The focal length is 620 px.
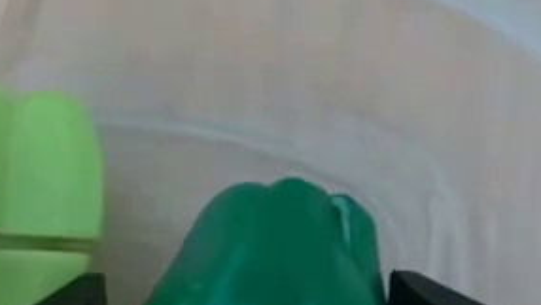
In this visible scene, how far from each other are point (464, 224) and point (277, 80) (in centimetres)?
5.6

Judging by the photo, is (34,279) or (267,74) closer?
(34,279)

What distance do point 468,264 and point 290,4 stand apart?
0.077 meters

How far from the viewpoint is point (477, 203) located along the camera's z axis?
0.149 metres

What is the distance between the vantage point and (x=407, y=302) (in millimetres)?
98

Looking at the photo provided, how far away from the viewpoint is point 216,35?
0.527ft

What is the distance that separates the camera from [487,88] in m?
0.157

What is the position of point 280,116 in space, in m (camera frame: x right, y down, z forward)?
(0.002, -0.009, 0.154)

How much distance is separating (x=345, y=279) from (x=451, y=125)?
69 millimetres

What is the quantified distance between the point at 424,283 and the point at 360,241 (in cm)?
1.2

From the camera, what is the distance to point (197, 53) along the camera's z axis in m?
0.159

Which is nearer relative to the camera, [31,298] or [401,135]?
[31,298]

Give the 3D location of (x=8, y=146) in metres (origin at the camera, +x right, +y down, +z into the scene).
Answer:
(-0.050, -0.001, 0.111)

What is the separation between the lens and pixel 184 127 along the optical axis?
153 millimetres

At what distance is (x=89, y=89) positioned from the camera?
6.13 inches

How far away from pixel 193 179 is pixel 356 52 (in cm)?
5.2

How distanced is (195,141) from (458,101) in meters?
0.064

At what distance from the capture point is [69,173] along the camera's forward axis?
110mm

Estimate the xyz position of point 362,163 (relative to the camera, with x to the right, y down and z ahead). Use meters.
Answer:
(0.021, 0.003, 0.151)

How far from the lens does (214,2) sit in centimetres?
16.3

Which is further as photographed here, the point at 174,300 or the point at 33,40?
the point at 33,40
